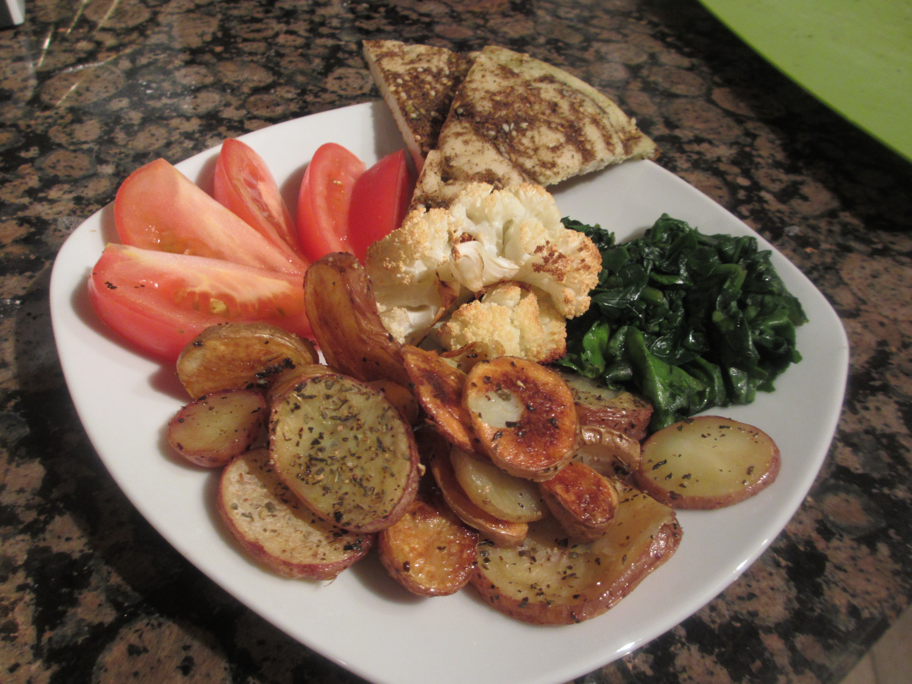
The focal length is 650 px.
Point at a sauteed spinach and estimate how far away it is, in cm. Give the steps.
Position in the image: (685, 320)
Edges: (570, 320), (794, 333)
Size in pixels = √((794 − 570)² + (333 − 320)²) = 224 px
True size ≈ 7.8 cm
Depth = focal length × true size ÷ size in pixels = 650 × 7.8 ÷ 224 = 22.6 cm
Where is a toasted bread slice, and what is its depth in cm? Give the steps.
Position in the image: (533, 124)
Edges: (447, 117), (653, 142)
Size in pixels = √((653 − 447)² + (142 − 117)²) = 208 px
True size ≈ 8.5 cm
Depth = focal length × true size ÷ size in pixels = 650 × 8.5 ÷ 208 = 26.6 cm
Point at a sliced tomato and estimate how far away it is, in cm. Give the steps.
Position in the image: (187, 297)
Edges: (89, 294), (302, 301)
Size in pixels = √((302 − 89)² + (301 − 294)²) = 213 px
True size ≈ 6.3 cm
Depth = focal length × true size ÷ size in pixels = 650 × 6.3 ÷ 213 = 19.2 cm
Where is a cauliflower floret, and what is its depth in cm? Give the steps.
Position in the image: (480, 256)
Edges: (370, 276), (587, 238)
Size in pixels = √((587 − 370)² + (276 − 238)²) = 220 px
True size ≈ 6.9 cm
Depth = focal length × true size ÷ size in pixels = 650 × 6.9 ÷ 220 = 20.4 cm
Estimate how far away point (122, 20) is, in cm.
37.4
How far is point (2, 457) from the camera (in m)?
0.191
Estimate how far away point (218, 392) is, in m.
0.180
